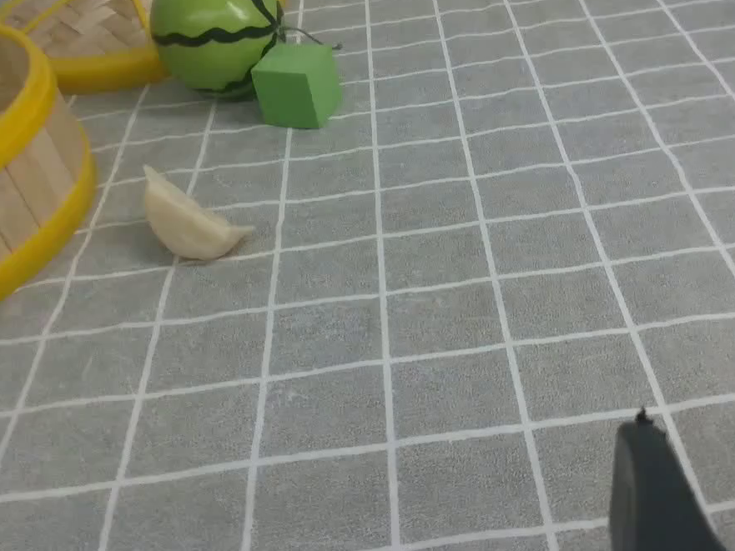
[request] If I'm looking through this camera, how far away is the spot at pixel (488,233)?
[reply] The depth is 34.1 centimetres.
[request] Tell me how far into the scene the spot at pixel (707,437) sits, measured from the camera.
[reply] Roughly 24.3 centimetres.
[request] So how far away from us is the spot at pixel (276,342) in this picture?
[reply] That's 30.9 centimetres.
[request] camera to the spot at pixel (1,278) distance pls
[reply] 35.7 centimetres from the camera.
